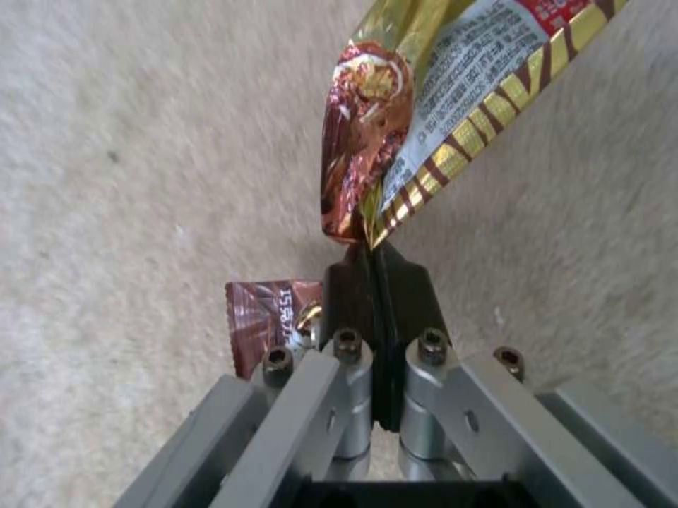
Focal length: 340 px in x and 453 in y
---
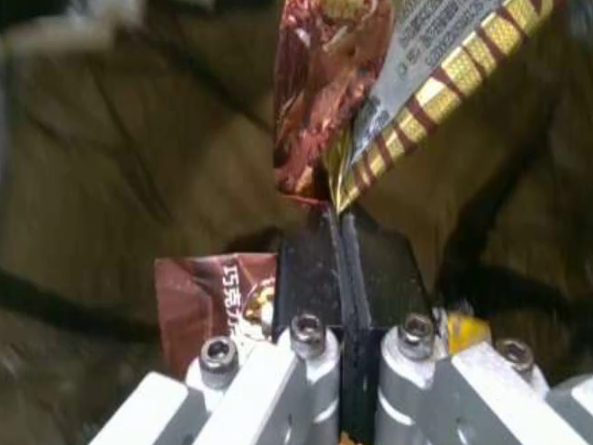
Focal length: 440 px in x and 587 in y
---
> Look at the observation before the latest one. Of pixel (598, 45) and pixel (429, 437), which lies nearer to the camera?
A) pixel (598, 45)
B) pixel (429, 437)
B) pixel (429, 437)
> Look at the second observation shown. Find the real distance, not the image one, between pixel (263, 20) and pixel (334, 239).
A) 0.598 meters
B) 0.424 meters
B) 0.424 meters
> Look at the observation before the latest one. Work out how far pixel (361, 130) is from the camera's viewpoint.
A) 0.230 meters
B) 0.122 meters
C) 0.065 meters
B) 0.122 meters
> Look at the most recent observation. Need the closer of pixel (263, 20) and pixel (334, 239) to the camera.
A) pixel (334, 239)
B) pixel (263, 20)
A) pixel (334, 239)
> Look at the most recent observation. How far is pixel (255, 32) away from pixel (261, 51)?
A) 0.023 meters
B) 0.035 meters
A) 0.023 meters
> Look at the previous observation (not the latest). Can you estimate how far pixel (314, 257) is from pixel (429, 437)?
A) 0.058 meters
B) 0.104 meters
B) 0.104 meters
